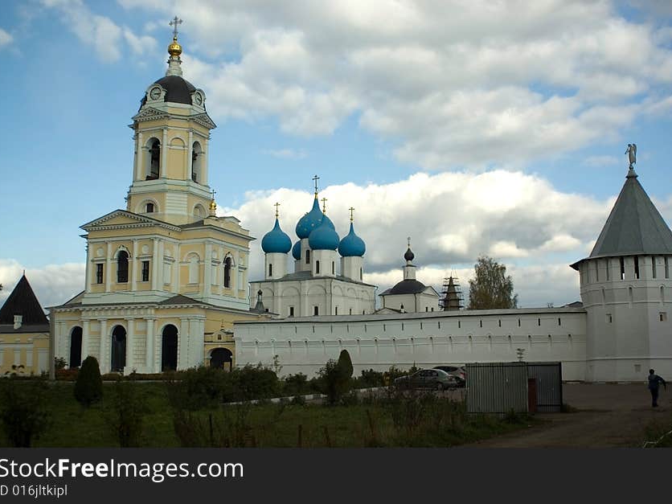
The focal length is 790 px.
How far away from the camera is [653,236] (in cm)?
3222

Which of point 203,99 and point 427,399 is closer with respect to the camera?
point 427,399

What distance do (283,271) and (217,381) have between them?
42440mm

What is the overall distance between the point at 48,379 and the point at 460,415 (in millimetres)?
22508

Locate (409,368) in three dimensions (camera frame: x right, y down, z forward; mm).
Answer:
(3301, 5231, 35540)

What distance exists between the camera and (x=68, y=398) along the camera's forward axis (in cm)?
2337

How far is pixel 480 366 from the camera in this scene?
16885mm

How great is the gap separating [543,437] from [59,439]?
27.2 feet

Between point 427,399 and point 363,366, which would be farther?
point 363,366

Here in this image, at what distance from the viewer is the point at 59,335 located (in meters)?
44.9

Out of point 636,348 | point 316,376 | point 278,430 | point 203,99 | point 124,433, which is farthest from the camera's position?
point 203,99

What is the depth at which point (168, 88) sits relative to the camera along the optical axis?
155 ft

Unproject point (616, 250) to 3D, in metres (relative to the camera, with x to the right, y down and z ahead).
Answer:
(11.48, -0.07, 32.29)

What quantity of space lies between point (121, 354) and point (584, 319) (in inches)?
966

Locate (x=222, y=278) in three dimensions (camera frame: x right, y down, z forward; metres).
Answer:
(-6.58, 1.54, 45.92)

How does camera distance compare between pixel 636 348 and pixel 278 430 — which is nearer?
pixel 278 430

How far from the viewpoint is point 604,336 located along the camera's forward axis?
106 ft

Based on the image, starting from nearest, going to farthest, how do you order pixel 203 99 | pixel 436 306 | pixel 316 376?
pixel 316 376 < pixel 203 99 < pixel 436 306

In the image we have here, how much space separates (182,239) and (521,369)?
31060 millimetres

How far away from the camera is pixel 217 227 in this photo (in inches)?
1782

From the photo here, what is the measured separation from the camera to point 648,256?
31.6 metres

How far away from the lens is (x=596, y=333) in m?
32.6

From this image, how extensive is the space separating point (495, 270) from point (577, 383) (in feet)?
84.6
